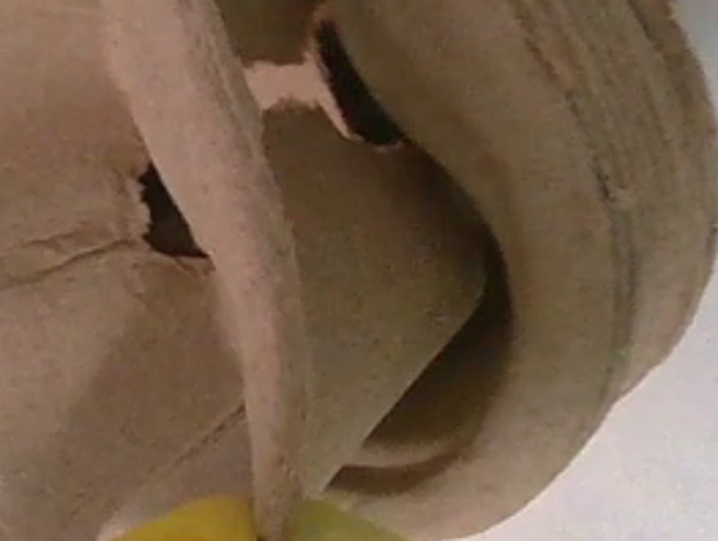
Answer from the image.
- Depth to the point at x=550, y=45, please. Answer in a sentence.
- Seen from the camera, the point at x=550, y=45 lies at a depth of 0.107 m.
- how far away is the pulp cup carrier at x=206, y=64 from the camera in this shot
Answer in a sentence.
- The camera depth at the pulp cup carrier at x=206, y=64 is 0.080 m.
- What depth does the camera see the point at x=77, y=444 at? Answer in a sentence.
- The point at x=77, y=444 lies at roughly 0.147 m from the camera.
